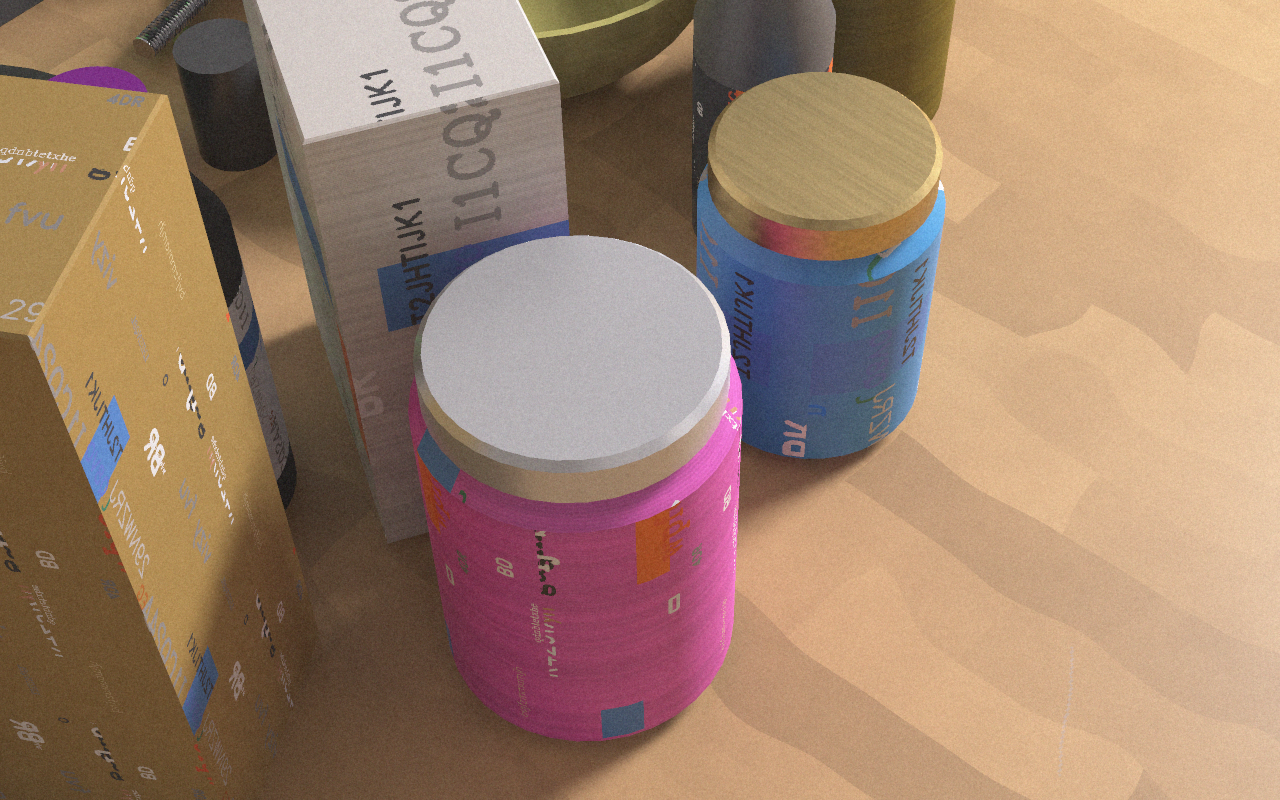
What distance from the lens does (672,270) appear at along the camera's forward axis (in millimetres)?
432

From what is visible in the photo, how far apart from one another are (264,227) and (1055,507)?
0.921 feet

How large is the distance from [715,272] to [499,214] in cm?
8.1

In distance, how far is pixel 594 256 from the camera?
1.429 feet

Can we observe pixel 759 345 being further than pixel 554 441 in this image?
Yes

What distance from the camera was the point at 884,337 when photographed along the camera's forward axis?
505 mm

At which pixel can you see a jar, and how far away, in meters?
[822, 256], 0.478 meters

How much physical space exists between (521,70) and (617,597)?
0.417 feet

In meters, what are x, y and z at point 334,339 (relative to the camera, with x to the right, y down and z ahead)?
(-0.086, -0.017, 0.506)

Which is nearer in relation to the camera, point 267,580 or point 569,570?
point 569,570

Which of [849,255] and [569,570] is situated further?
[849,255]

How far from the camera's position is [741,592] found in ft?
1.70

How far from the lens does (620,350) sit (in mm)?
416

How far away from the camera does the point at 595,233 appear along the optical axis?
612mm

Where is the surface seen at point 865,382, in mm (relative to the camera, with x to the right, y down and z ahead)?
(65, -5, 517)

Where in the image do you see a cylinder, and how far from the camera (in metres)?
(224, 95), 0.608 metres

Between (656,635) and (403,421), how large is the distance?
0.10 meters

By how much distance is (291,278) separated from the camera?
0.60m

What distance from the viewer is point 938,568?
0.52 meters
